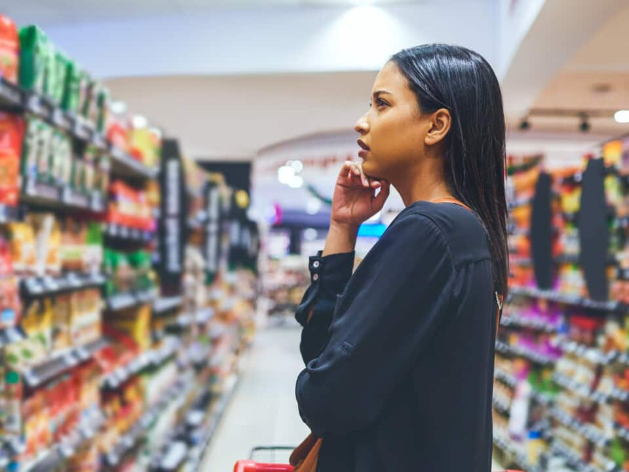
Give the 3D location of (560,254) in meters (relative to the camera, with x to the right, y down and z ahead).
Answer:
(2.18, 0.17, 5.42)

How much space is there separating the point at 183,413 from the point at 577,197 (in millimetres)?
3900

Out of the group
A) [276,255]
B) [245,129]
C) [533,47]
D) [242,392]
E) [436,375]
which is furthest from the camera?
[276,255]

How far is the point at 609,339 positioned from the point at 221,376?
4.12m

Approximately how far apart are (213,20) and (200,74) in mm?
514

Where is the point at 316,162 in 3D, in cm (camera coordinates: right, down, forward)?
(3, -104, 867)

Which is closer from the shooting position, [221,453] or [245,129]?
[221,453]

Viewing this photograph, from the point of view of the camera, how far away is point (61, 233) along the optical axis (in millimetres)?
2775

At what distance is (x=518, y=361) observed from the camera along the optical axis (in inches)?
250

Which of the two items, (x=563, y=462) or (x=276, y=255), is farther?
(x=276, y=255)

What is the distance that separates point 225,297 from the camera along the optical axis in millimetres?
7480

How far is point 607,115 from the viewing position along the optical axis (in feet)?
29.0

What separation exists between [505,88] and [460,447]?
539 cm

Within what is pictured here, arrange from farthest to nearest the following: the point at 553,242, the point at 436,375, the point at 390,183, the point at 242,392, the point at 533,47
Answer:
the point at 242,392 > the point at 553,242 > the point at 533,47 > the point at 390,183 > the point at 436,375

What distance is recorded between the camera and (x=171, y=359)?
496 cm

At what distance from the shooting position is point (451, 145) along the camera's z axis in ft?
3.32

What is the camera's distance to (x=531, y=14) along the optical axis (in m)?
4.10

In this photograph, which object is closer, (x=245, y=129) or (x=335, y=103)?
(x=335, y=103)

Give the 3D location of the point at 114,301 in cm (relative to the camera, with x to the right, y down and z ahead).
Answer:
(-110, 36, 339)

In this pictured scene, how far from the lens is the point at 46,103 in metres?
2.34

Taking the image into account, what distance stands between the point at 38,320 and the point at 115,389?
1.41 m

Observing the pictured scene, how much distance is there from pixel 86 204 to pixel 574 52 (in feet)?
12.6

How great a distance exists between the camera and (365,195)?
45.8 inches
